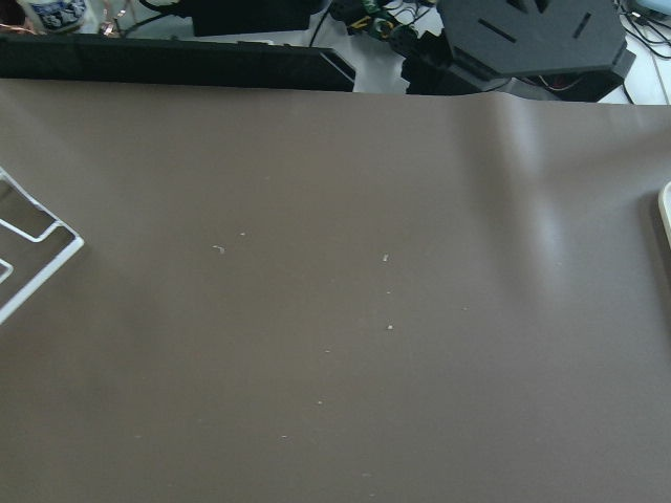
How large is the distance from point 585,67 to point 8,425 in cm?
72.1

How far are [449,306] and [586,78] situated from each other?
0.404 meters

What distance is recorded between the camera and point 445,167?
1.786 ft

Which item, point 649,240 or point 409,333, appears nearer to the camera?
point 409,333

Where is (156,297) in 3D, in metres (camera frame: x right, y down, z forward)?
(-0.167, 0.040, 0.453)

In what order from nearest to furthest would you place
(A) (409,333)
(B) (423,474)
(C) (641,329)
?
(B) (423,474), (A) (409,333), (C) (641,329)

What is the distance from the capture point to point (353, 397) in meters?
0.448

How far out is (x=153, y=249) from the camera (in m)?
0.467

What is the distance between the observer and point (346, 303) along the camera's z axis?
1.564 feet

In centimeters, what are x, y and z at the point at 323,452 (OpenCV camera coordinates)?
(-1.1, 17.4, 42.9)

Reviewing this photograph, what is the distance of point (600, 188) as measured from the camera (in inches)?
22.26

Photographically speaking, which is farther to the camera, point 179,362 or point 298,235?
point 298,235

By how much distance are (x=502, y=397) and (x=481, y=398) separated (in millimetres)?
21

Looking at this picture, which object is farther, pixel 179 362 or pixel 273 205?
pixel 273 205

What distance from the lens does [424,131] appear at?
556mm

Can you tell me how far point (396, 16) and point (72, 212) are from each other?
517 millimetres

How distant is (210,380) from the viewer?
0.435 m

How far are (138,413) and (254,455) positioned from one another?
0.346 feet

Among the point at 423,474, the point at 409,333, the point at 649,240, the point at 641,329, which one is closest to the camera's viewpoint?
the point at 423,474

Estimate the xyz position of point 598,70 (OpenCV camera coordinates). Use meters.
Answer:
(0.333, -0.233, 0.618)

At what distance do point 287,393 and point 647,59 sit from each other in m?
0.769

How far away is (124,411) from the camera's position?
41.7cm

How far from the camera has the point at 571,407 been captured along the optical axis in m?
0.475
